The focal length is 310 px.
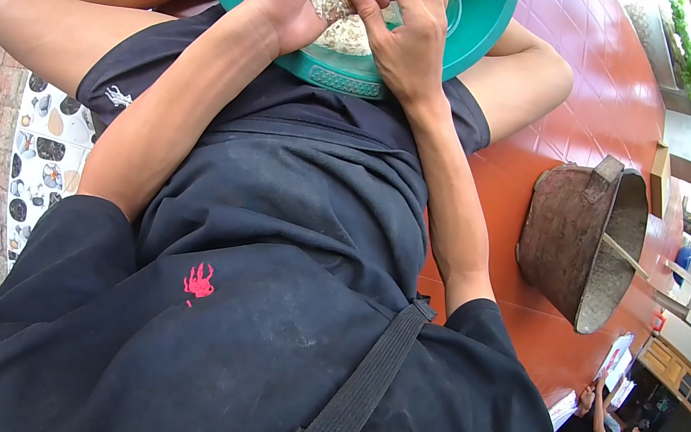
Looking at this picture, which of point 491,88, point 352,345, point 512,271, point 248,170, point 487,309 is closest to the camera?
point 352,345

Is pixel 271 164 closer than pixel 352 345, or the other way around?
pixel 352 345

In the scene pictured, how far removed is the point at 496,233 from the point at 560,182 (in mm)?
180

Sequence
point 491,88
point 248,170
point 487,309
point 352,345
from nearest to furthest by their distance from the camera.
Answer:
1. point 352,345
2. point 248,170
3. point 487,309
4. point 491,88

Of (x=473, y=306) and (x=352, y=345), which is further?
(x=473, y=306)

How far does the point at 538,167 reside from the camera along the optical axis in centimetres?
57.3

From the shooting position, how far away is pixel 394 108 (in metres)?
0.309

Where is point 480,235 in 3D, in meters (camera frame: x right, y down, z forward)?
(0.164, 0.022, 0.351)

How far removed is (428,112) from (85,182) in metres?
0.325

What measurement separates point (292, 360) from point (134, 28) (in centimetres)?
33.9

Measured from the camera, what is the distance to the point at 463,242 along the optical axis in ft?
1.133

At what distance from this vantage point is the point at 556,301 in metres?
0.515

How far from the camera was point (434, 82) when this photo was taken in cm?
26.0

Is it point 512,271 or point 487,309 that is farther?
point 512,271

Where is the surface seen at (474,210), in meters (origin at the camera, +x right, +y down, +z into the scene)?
(0.149, -0.008, 0.338)

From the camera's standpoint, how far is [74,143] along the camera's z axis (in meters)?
0.418

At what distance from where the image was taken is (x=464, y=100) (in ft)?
1.136

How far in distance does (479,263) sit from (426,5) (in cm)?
29.0

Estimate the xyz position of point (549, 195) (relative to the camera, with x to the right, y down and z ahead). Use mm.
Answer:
(422, -47, 537)

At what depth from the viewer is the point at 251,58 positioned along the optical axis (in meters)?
0.208

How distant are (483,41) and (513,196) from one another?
0.357m

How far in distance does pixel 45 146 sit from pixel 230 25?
54.8 centimetres

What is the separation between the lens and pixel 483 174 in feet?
1.774
